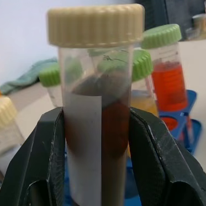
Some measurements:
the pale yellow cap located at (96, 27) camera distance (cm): 6.5
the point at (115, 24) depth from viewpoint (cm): 6.6
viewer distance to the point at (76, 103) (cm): 7.8
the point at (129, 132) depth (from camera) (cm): 9.3
